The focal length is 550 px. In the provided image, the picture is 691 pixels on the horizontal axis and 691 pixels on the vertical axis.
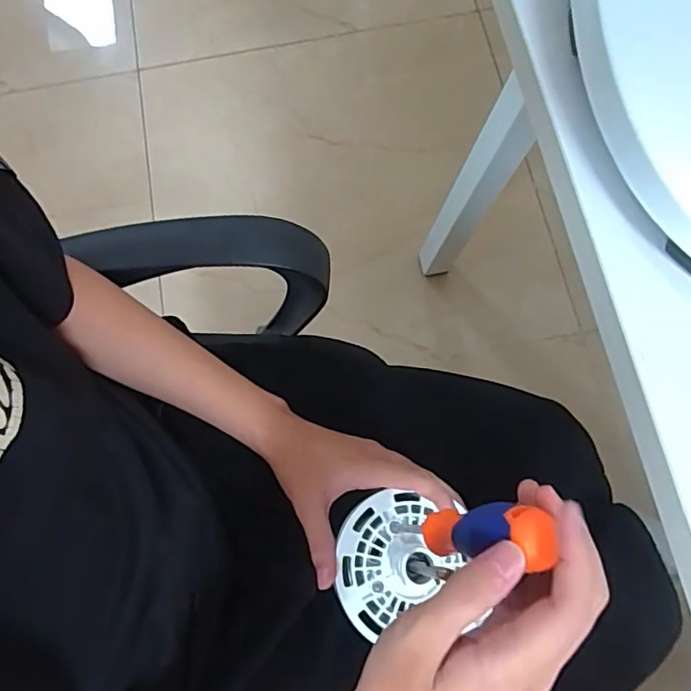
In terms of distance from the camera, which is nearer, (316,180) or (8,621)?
(8,621)

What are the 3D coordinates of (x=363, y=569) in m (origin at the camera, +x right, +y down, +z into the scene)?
(0.013, 0.167, 0.410)

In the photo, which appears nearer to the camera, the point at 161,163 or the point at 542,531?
the point at 542,531

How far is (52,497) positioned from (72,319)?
0.484 ft

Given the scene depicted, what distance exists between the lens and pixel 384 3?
50.42 inches

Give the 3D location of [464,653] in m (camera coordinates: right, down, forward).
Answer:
(0.052, 0.135, 0.241)

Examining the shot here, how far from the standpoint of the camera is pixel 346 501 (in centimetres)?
43.0

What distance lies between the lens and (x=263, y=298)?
112.1 cm

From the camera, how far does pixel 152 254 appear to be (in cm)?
50.1

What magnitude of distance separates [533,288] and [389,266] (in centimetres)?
30.8

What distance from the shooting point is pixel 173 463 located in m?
0.41

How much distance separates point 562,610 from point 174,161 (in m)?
1.07

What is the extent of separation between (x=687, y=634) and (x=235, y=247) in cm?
88.9

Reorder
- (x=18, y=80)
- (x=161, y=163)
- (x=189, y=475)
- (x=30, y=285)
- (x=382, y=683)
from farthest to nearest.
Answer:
(x=18, y=80), (x=161, y=163), (x=189, y=475), (x=30, y=285), (x=382, y=683)

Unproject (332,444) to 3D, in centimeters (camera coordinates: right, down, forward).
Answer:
(-1.1, 8.2, 44.9)

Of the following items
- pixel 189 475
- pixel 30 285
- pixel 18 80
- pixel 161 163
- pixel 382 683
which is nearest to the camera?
pixel 382 683

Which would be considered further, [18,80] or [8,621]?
[18,80]

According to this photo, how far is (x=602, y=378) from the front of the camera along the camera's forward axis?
99.7 centimetres

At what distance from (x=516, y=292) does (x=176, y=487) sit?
887 millimetres

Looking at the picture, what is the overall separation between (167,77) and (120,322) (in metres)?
0.99

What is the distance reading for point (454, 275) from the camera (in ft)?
3.64

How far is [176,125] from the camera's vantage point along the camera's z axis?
44.74 inches

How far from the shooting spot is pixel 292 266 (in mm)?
523
